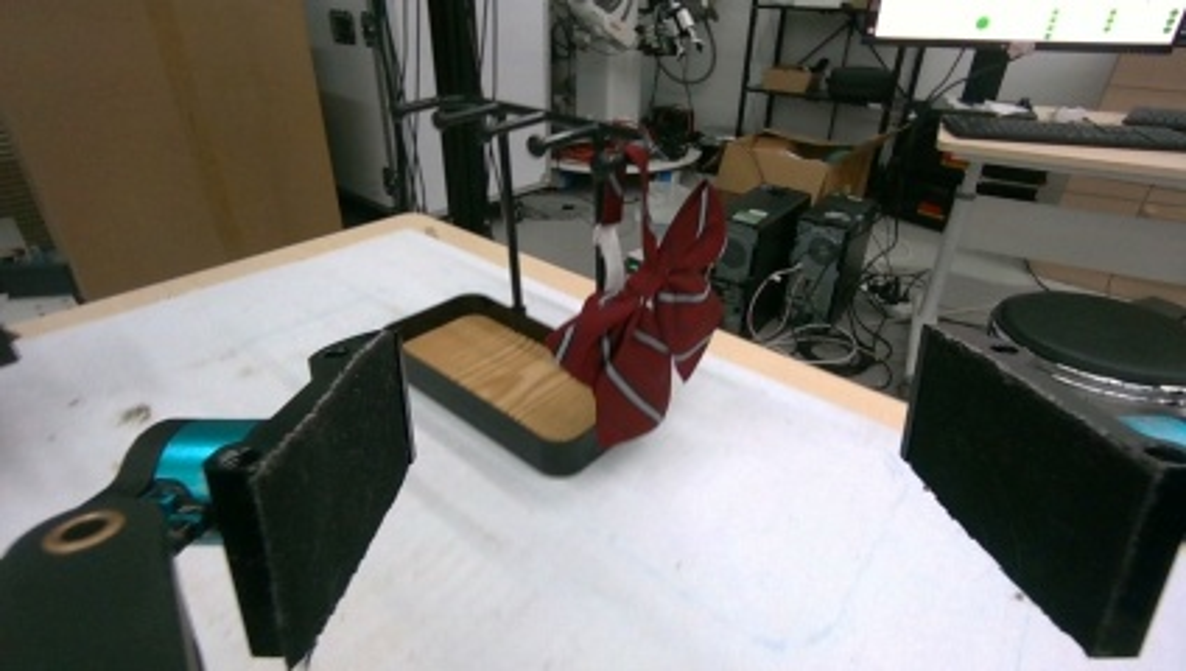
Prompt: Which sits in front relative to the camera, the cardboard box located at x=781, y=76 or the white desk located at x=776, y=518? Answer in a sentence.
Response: Of the cardboard box located at x=781, y=76 and the white desk located at x=776, y=518, nearest the camera position is the white desk.

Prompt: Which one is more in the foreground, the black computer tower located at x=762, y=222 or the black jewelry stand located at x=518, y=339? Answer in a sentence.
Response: Of the black computer tower located at x=762, y=222 and the black jewelry stand located at x=518, y=339, the one in front from the camera's view is the black jewelry stand.

